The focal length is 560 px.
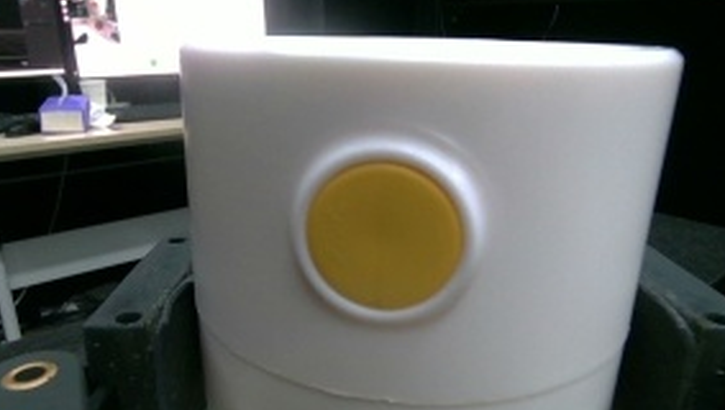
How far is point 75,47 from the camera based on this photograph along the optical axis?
159.7 cm

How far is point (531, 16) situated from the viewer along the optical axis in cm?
136.6

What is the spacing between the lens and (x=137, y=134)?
4.583ft

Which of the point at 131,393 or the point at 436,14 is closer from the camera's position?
the point at 131,393

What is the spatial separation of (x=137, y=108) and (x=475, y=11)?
3.199 feet

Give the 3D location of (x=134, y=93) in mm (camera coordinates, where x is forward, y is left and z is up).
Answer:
(1741, 723, 352)

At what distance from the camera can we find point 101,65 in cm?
163.8

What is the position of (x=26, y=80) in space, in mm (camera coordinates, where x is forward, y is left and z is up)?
(1569, 971, 359)

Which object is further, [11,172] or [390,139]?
[11,172]

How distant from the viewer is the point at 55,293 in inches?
74.24

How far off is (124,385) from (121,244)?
6.130ft

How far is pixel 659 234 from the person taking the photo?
41.9 cm

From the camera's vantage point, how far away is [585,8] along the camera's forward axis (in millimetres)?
1268

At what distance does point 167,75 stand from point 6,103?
1.528 feet

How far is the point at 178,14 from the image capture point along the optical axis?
1.72 m

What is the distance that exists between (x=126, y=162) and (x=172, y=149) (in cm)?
16.4

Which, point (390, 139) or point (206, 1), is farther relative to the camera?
point (206, 1)

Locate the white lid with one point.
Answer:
[429, 270]
